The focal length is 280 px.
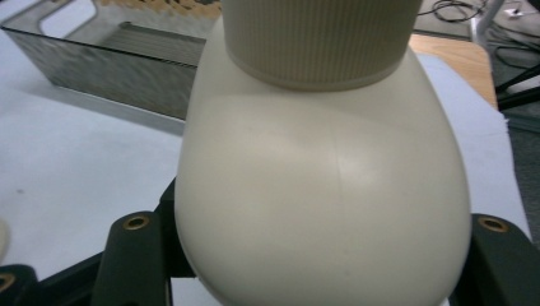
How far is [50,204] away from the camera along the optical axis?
243 millimetres

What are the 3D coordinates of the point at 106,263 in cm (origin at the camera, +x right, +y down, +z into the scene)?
(-3.8, 2.6, 6.4)

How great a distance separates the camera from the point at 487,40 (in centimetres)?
146.6

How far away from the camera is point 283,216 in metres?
0.059

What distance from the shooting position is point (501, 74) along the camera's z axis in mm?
1307

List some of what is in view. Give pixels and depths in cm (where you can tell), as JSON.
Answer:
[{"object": "cream pump bottle", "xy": [319, 191], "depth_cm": 6.0}, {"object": "mesh basket", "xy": [101, 70]}]

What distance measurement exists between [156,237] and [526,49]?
197.4 centimetres

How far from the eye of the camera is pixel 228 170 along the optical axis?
0.065 m

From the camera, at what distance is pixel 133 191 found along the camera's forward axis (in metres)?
0.248

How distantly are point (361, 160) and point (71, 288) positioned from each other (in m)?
0.083

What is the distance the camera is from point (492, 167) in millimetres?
250

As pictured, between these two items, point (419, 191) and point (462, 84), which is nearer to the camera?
point (419, 191)

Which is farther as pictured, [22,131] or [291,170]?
[22,131]

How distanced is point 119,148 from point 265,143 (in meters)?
0.260

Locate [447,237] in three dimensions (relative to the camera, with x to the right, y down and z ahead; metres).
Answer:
(0.041, 0.020, 0.063)

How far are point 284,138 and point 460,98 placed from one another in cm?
32.1

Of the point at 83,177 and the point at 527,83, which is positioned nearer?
the point at 83,177

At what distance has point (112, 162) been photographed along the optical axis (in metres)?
0.267
